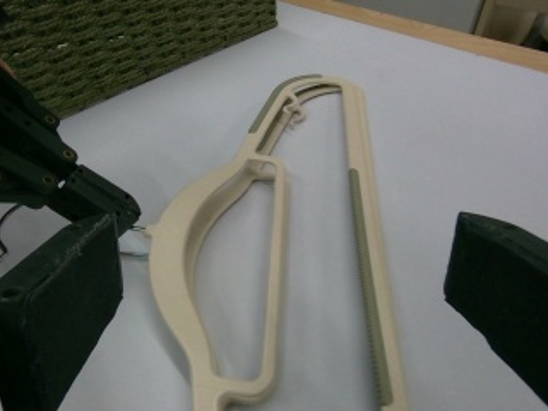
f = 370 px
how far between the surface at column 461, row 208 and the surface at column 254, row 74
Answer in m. Estimated: 0.24 m.
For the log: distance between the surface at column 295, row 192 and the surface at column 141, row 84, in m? Straight line: 0.22 m.
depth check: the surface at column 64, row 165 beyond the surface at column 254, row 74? no
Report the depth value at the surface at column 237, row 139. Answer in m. It's 0.30 m away.
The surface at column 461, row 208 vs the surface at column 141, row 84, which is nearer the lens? That's the surface at column 461, row 208.
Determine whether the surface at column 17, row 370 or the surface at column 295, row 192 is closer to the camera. The surface at column 17, row 370 is closer.
